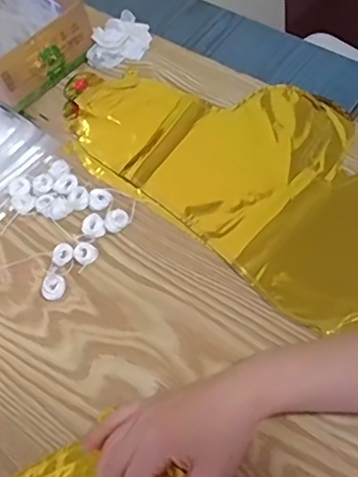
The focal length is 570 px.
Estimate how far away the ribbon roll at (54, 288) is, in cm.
48.2
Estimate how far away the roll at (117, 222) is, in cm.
51.5
